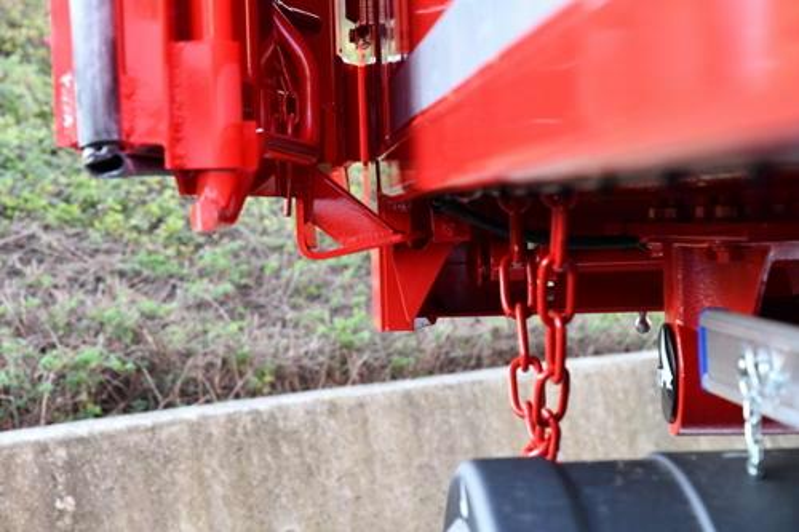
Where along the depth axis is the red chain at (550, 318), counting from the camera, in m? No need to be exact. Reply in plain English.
From where the picture was taken, the red chain at (550, 318) is about 2.12 metres away.
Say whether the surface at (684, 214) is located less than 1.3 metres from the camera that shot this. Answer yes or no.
No
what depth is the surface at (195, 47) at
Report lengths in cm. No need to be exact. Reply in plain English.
The depth of the surface at (195, 47) is 211 centimetres.
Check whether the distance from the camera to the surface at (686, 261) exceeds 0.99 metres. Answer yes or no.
Yes
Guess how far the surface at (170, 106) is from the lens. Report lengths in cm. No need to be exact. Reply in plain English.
From the viewpoint of this photo, the surface at (170, 106) is 211 centimetres away.
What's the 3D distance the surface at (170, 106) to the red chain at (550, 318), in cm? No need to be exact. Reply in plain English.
Measured in 3D, the distance from the surface at (170, 106) to the red chain at (550, 318) is 64 centimetres.
